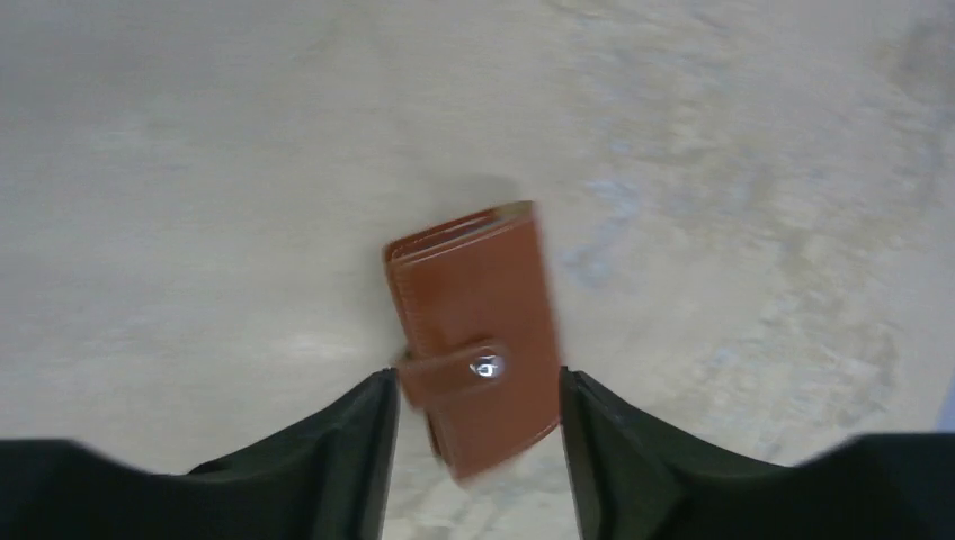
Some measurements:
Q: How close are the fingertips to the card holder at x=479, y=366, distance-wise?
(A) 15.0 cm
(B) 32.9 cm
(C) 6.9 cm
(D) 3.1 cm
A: C
